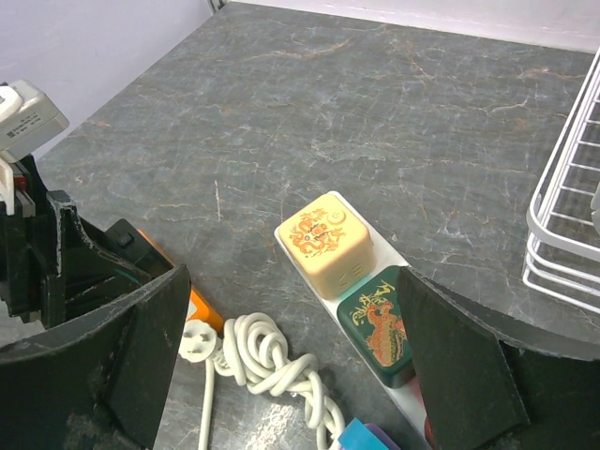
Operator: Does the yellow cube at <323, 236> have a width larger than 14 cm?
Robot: no
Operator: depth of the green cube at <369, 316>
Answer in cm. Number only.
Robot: 23.5
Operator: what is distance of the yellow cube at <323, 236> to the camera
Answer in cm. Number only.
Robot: 27.6
